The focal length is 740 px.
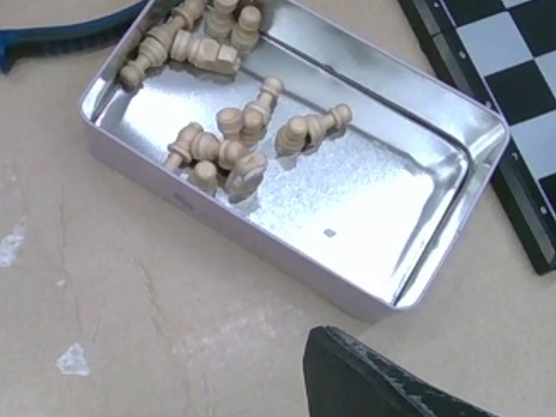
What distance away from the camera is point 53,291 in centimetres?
37.9

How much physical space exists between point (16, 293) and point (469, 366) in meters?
0.241

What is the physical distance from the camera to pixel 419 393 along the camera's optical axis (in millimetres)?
109

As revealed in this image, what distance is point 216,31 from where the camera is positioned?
42.3 centimetres

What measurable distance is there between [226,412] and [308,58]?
201 mm

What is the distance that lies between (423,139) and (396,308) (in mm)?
112

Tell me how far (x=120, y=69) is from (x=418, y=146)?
170 millimetres

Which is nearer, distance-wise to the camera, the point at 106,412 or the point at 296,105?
the point at 106,412

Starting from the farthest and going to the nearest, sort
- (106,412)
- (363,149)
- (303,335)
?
1. (363,149)
2. (303,335)
3. (106,412)

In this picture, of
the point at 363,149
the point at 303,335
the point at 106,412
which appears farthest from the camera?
the point at 363,149

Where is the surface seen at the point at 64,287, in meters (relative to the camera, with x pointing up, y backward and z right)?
(-0.042, -0.381, -0.114)

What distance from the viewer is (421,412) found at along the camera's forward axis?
0.101 meters

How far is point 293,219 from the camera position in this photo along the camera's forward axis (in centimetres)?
41.0

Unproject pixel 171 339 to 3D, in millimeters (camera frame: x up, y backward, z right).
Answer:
(-69, -384, -56)

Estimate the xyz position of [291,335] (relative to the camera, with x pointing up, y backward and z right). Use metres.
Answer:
(-0.067, -0.396, 0.005)

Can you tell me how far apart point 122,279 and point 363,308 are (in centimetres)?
12.5

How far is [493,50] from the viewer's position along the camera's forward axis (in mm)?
442

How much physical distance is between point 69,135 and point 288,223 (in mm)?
131

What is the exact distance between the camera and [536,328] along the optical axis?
42.0 centimetres

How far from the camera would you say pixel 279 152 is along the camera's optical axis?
41.9 centimetres

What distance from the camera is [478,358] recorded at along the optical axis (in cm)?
41.0

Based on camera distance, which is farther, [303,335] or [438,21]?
[438,21]

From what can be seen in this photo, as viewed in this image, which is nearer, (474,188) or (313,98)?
(474,188)
